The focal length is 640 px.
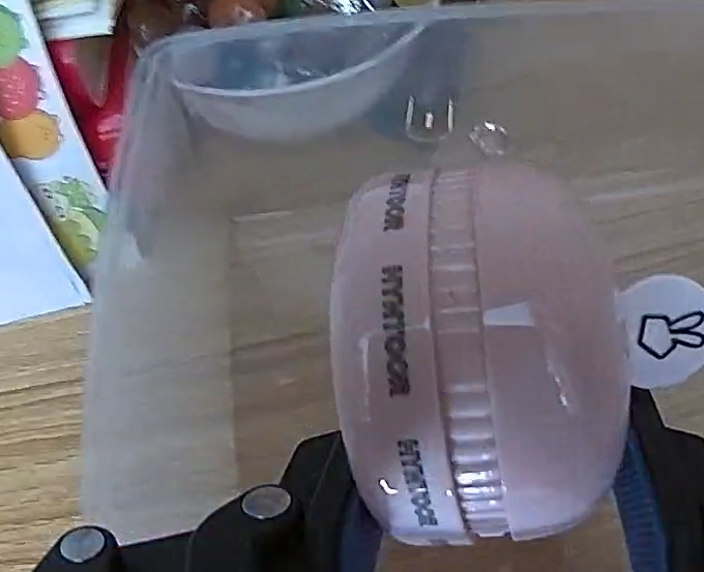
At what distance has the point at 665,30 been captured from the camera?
0.156 meters

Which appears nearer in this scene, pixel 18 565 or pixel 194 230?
pixel 18 565

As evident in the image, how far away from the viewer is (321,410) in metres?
0.180

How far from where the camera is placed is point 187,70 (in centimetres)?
16.4

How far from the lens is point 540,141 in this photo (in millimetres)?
205

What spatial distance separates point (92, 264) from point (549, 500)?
172mm

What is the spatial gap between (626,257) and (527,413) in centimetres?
14.2

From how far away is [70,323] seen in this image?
0.661 feet

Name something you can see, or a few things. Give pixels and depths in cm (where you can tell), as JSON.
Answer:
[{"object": "pink round case", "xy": [480, 350], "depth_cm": 7.3}, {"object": "clear plastic bin", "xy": [112, 279]}]

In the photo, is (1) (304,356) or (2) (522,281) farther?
(1) (304,356)

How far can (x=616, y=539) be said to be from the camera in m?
0.151

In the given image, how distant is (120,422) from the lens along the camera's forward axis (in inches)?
4.24

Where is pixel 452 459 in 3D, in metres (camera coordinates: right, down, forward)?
(0.011, 0.021, 0.073)

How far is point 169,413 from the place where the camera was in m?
0.184

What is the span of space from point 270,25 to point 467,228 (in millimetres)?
106

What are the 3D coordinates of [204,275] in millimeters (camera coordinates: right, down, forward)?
(-49, -3, 206)

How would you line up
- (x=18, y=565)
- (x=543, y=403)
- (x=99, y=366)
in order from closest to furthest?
(x=543, y=403), (x=99, y=366), (x=18, y=565)

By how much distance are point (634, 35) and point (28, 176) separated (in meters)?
0.179
